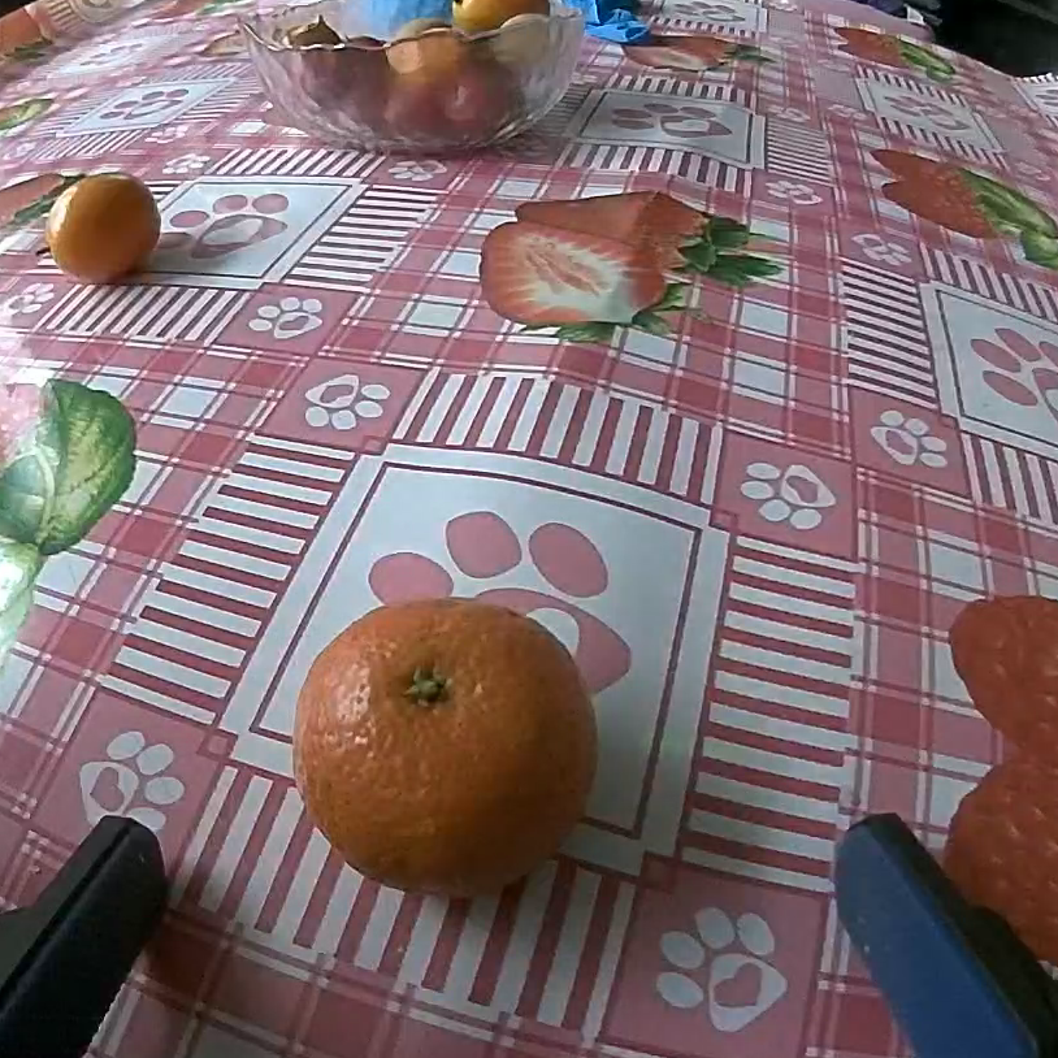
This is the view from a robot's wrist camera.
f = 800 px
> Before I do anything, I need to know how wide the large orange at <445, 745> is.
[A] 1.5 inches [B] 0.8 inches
A
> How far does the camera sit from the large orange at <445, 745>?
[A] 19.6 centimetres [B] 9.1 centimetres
B
